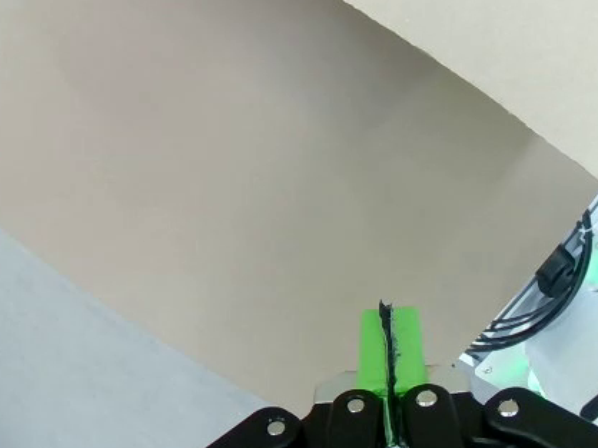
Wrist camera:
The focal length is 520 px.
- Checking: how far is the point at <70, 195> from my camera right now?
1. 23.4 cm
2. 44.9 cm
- 2. 44.9 cm
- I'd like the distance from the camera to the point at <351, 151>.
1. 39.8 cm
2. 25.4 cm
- 1. 39.8 cm
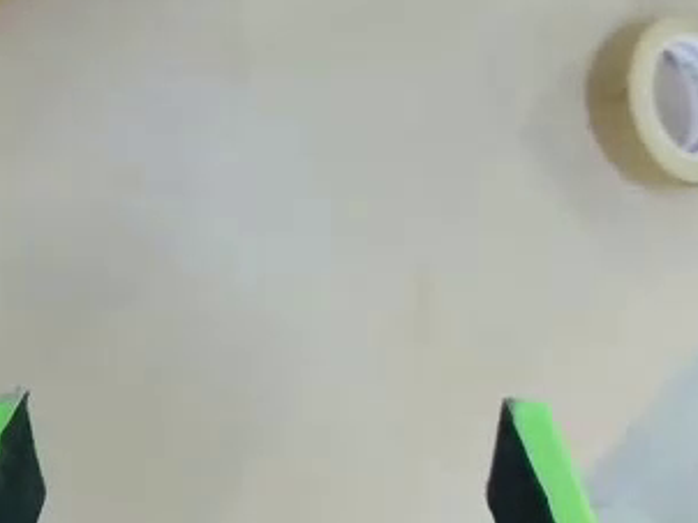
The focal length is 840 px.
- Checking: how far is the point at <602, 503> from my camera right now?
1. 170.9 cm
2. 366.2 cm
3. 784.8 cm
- 1. 170.9 cm
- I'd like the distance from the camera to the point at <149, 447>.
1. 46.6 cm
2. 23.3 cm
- 1. 46.6 cm
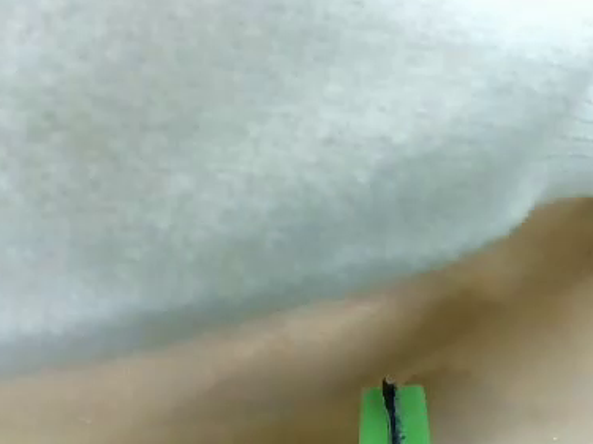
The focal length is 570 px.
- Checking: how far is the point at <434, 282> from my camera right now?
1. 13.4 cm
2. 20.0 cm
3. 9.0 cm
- 2. 20.0 cm
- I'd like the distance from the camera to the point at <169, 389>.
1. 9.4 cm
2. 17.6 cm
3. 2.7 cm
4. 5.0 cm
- 2. 17.6 cm
